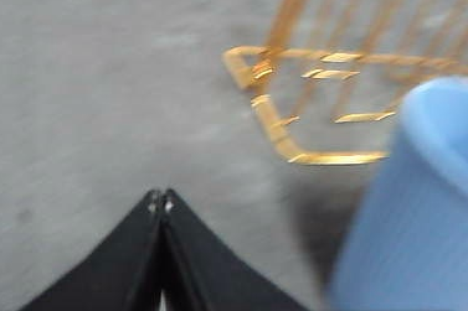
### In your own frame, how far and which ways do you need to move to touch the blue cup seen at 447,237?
To land the fingertips on the blue cup seen at 447,237, translate the gripper 0.101 m right, 0.045 m down and 0.054 m forward.

